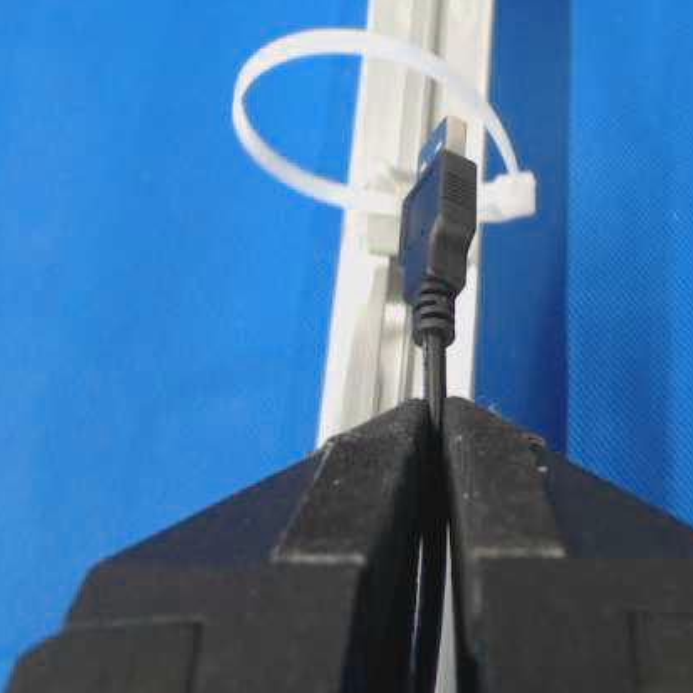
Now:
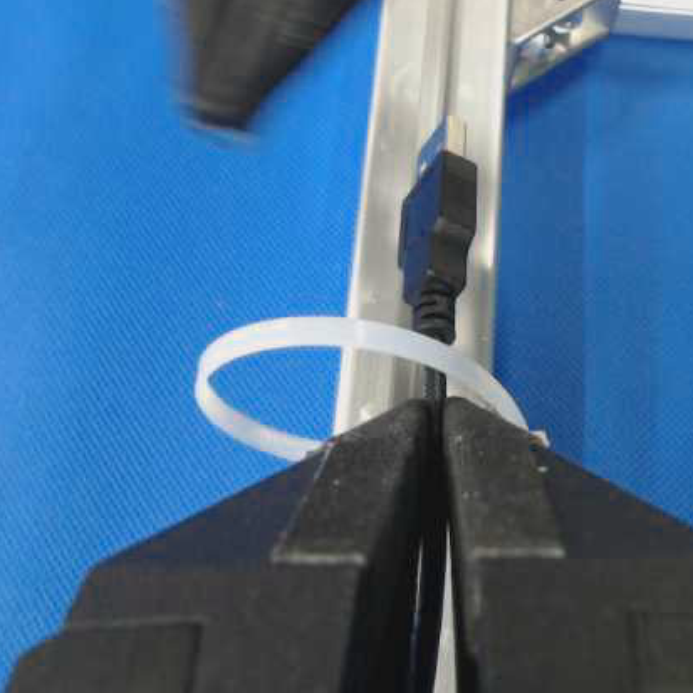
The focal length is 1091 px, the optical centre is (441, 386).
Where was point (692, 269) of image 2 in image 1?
[668, 83]
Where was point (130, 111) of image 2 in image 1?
out of view
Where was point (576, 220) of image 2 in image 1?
[564, 43]
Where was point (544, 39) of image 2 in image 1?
out of view
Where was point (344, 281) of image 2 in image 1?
[356, 92]
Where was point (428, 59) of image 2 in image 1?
out of view
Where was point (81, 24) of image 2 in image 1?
out of view
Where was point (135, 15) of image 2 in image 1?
out of view
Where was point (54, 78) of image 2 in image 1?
out of view
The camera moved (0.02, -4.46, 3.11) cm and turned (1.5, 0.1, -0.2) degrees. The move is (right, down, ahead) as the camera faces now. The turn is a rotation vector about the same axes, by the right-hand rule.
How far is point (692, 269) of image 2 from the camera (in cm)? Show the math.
In image 1: (668, 83)
Lens distortion: small
Without the rotation = (668, 83) rotated by (-1.5, -0.1, 0.2) degrees = (665, 114)
Disparity in y = 114 - 269 = -155 px
Pixels from centre = 114 - 386 = -272 px
Depth = (focal length * move down - pixels from centre * move ahead) / disparity = (1091 * (-4.46) - (-272) * 3.11) / (-155) = (-4865.86 - (-845.92)) / (-155) = -4019.94 / (-155) = 25.9 cm
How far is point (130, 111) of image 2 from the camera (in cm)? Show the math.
In image 1: out of view, so can't triangulate
Depth by eye: about 27.7 cm
